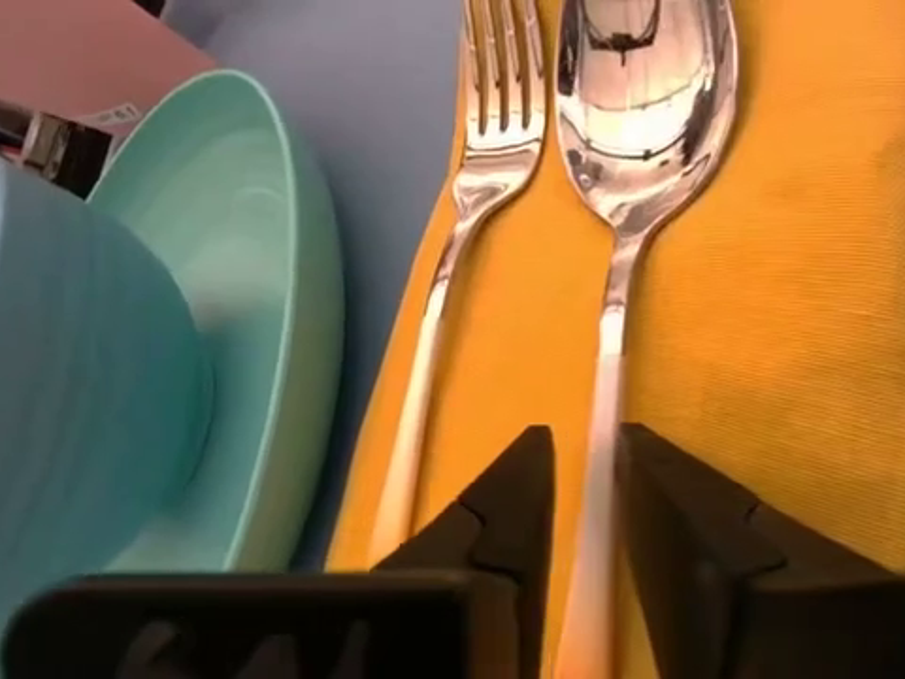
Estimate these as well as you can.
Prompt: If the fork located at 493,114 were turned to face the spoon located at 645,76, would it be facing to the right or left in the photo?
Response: Right.

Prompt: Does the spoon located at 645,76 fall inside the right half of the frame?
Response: Yes.

